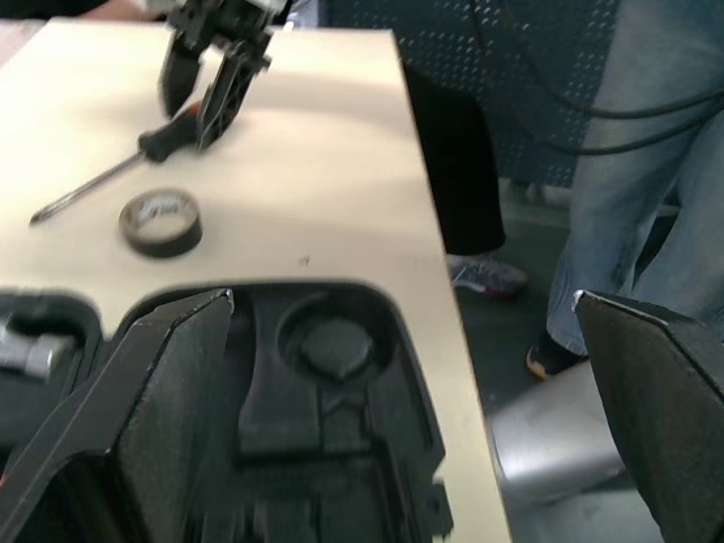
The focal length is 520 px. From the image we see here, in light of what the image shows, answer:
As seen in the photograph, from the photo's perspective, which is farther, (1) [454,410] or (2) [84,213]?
(2) [84,213]

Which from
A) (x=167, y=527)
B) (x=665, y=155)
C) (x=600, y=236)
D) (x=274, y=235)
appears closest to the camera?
(x=167, y=527)

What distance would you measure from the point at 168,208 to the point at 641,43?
1.998 ft

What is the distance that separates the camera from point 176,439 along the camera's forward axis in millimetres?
73

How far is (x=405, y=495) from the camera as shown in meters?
0.197

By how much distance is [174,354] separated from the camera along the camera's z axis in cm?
7.4

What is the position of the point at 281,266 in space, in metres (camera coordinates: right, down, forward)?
(-0.047, -0.003, 0.304)

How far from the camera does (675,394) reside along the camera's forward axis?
0.072 metres

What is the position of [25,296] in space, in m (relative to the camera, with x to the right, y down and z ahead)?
(-0.166, 0.013, 0.252)

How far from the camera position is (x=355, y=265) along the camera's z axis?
310 mm

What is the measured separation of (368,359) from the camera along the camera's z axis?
0.246m

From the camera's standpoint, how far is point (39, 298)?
253 millimetres

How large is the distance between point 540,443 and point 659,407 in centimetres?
38.0

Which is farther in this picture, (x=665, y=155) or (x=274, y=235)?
(x=665, y=155)

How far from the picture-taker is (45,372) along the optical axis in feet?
0.755

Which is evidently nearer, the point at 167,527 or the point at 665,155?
the point at 167,527

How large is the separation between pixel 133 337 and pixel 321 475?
160 millimetres

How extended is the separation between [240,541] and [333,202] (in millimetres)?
222

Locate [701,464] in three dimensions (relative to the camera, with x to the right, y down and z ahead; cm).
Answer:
(4.5, 2.5, 6.6)

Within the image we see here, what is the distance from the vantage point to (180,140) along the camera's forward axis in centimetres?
39.0

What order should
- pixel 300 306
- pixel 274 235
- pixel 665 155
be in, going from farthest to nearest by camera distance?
pixel 665 155
pixel 274 235
pixel 300 306

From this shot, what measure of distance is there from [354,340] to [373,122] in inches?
9.29

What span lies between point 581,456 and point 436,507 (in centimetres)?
25.3
